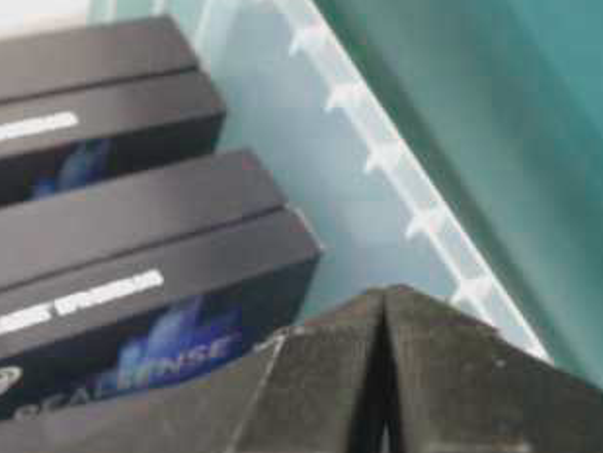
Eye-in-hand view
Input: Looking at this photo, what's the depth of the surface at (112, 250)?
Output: 44.5 cm
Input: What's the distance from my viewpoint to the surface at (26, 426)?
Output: 38.2 cm
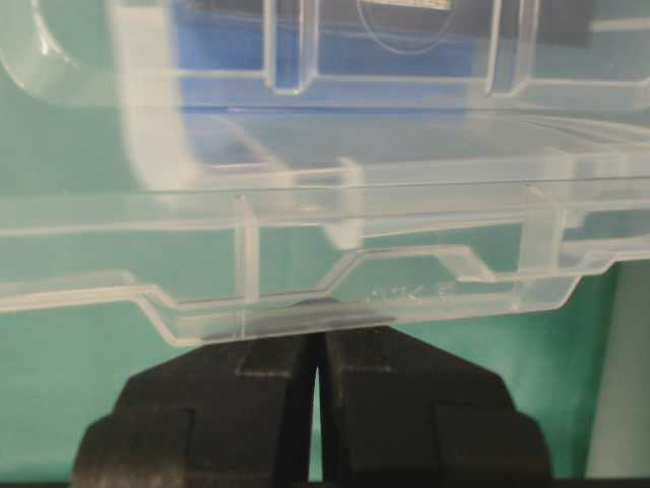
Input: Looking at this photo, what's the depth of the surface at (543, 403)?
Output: 44.1 cm
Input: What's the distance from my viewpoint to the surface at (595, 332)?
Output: 43.7 cm
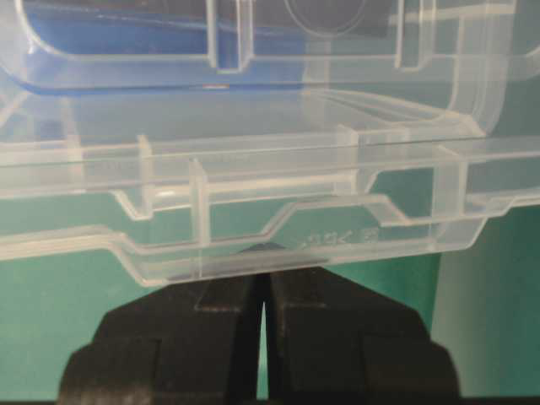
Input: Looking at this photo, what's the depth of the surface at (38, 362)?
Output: 35.3 cm
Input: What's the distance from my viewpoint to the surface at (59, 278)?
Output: 34.3 cm
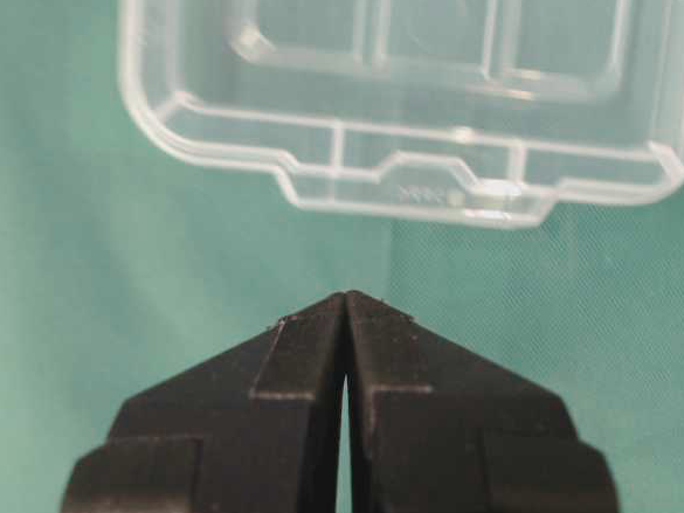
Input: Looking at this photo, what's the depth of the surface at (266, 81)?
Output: 26.2 cm
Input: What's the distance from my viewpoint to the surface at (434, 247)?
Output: 27.7 cm
